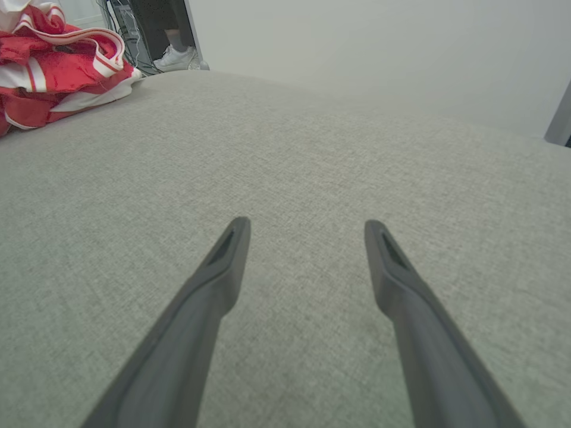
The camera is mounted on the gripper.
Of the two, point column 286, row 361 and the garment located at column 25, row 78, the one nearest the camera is point column 286, row 361.
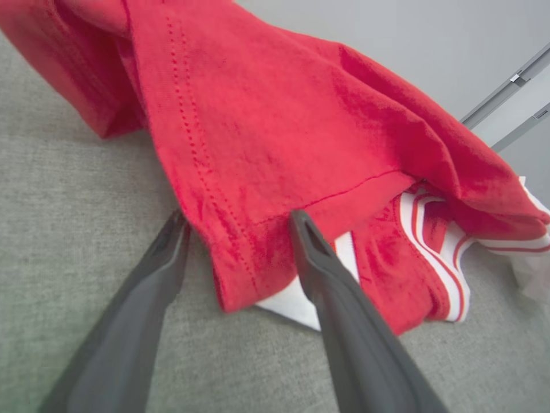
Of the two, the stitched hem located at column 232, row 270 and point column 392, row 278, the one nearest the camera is the stitched hem located at column 232, row 270.
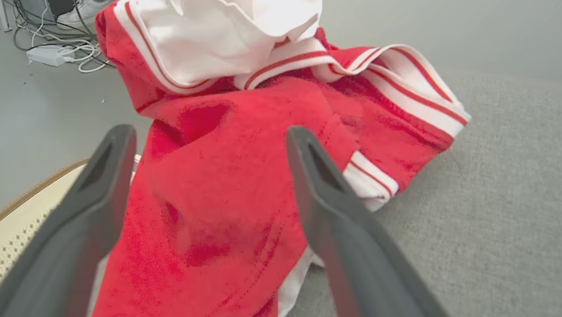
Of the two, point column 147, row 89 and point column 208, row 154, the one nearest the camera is point column 208, row 154.
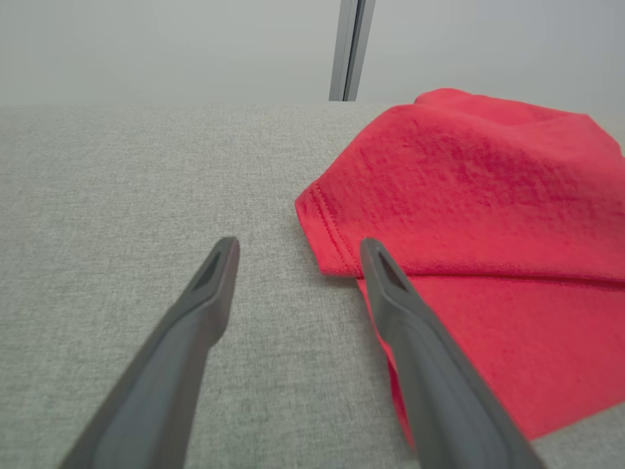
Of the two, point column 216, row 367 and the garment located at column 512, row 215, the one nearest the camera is point column 216, row 367.
